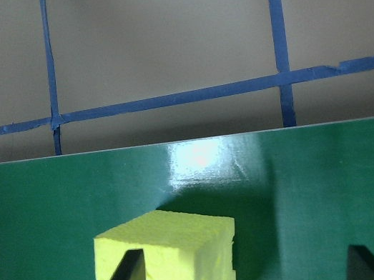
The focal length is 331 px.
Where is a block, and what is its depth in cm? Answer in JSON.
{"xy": [167, 260], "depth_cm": 16.6}
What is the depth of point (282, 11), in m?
0.263
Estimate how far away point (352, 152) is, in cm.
18.4
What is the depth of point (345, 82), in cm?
24.7
